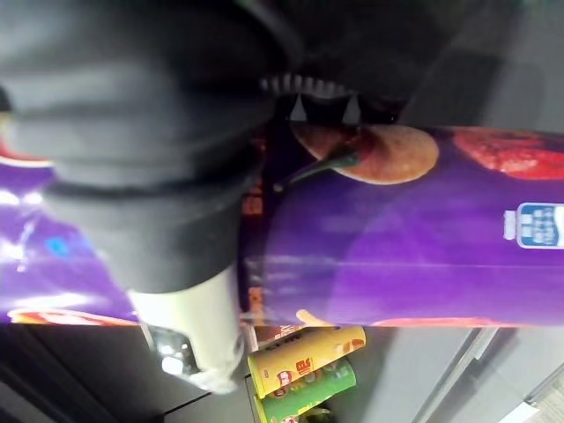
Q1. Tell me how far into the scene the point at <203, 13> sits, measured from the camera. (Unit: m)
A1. 0.041 m.

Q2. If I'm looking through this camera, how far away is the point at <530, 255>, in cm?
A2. 7.6 cm.

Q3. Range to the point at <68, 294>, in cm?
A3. 8.2 cm.

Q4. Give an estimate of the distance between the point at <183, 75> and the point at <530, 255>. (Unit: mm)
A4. 100 mm.

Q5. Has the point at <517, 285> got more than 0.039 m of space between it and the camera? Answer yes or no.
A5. Yes.

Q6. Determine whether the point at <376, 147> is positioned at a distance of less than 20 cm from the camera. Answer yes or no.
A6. Yes.

